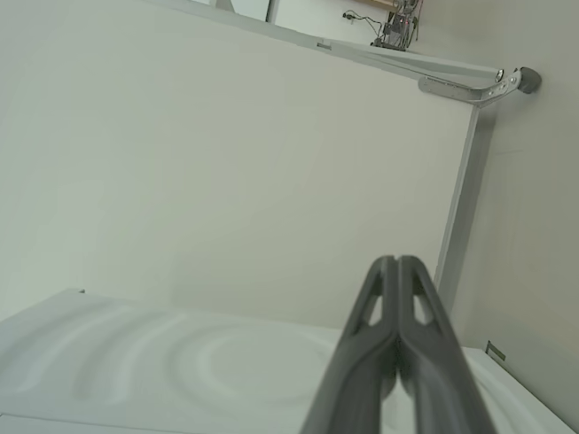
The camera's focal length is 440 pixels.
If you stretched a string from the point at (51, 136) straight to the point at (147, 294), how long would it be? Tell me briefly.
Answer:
~384 mm
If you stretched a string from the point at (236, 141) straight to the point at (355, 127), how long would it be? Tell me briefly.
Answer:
~272 mm
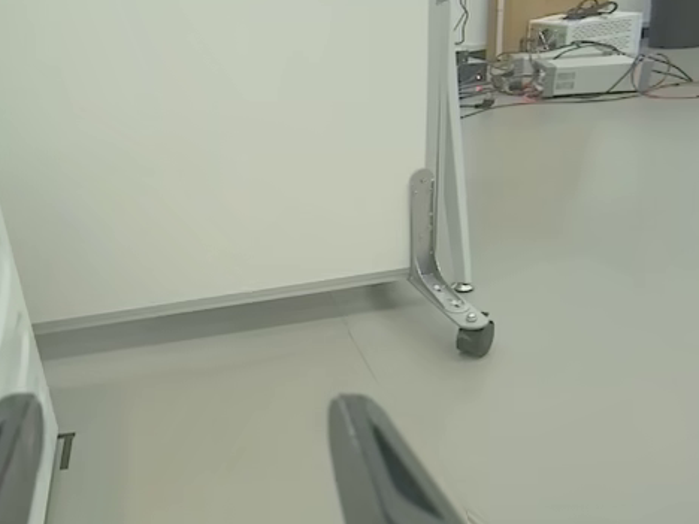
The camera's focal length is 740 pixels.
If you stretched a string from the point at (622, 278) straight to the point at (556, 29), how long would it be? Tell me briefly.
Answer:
~1935 mm
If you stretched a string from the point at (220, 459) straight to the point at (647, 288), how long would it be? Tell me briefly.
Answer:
~751 mm
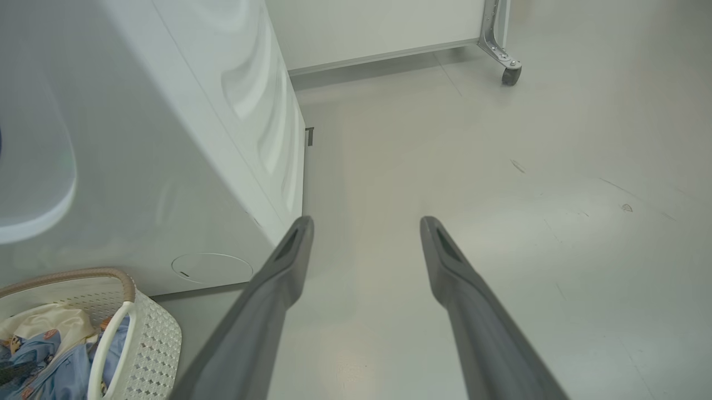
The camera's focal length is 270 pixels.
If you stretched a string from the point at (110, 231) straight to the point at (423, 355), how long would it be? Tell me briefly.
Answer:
~427 mm
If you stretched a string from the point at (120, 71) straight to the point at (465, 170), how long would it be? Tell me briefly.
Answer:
~566 mm
